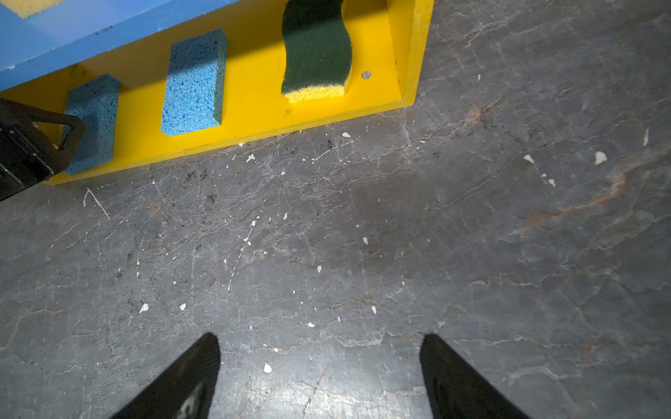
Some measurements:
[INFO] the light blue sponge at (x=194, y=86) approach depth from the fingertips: 25 cm
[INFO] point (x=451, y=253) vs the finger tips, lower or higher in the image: higher
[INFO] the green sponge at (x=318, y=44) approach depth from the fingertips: 22 cm
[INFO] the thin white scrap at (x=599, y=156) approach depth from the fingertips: 12 cm
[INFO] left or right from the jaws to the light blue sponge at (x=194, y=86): left
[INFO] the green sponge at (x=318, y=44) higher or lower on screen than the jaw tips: higher
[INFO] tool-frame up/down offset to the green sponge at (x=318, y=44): up 12 cm
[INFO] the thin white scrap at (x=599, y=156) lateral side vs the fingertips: right
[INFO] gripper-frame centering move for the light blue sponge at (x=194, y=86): left 15 cm, up 8 cm
